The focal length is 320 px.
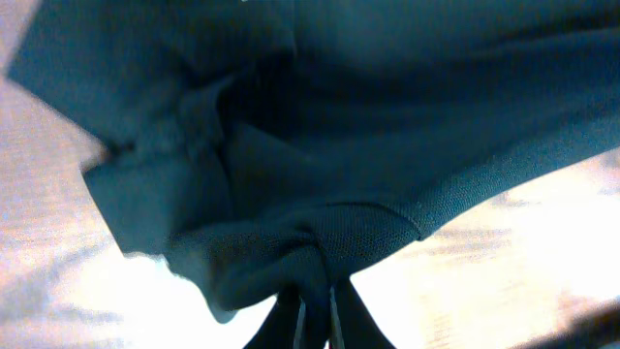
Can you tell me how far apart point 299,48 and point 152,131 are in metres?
0.123

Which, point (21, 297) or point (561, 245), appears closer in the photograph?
point (21, 297)

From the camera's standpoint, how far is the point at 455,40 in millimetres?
259

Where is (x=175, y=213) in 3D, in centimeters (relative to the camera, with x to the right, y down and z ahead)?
(-9.2, 2.6, 21.1)

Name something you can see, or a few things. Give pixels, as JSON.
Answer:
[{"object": "black shirt", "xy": [387, 116]}]

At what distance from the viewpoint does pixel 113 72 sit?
0.214 meters

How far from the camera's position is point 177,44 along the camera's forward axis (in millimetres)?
220

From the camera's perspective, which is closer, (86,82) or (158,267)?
(86,82)

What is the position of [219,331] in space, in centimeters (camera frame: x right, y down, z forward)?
(-7.4, 12.4, 24.9)

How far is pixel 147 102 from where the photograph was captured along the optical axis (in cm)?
21.8

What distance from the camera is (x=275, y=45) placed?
23.4 centimetres

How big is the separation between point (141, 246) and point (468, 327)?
296mm

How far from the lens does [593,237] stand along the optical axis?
0.325 m

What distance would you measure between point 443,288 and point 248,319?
17.7 cm

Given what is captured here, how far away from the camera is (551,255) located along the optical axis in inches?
12.37

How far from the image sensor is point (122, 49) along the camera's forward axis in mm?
213

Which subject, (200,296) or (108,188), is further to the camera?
(200,296)

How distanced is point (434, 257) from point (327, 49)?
20.3 centimetres
